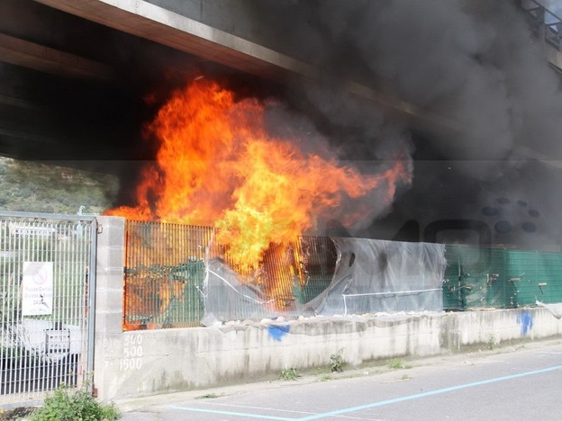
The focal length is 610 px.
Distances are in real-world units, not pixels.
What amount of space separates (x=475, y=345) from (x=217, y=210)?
576 centimetres

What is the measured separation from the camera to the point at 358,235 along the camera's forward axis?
65.7 ft

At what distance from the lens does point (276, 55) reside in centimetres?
1141

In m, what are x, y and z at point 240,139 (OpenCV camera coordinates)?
(-0.87, -1.50, 12.87)

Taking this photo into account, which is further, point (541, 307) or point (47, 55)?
point (541, 307)

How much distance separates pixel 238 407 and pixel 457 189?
56.4ft

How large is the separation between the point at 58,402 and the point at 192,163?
875cm

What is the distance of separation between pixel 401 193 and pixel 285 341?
1245cm

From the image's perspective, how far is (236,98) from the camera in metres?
13.0

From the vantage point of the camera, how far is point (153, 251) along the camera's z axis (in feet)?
24.6

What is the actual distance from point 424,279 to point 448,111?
21.0 feet

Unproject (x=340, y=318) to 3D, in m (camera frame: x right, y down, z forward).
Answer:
(0.92, 1.67, 9.34)

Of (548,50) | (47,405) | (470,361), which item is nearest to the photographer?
(47,405)

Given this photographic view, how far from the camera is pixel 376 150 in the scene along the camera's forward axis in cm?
1611

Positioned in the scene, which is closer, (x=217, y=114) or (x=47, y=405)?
(x=47, y=405)

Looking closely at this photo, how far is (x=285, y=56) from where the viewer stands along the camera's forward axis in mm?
11653

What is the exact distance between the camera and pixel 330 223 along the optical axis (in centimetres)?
1686

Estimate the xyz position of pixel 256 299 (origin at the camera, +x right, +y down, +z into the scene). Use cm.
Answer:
(-35, 126, 863)

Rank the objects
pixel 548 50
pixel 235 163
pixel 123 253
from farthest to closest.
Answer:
pixel 548 50 → pixel 235 163 → pixel 123 253

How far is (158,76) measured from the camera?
41.8ft

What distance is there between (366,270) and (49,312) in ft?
17.9

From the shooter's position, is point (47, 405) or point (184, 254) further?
point (184, 254)

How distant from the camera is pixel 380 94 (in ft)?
46.0
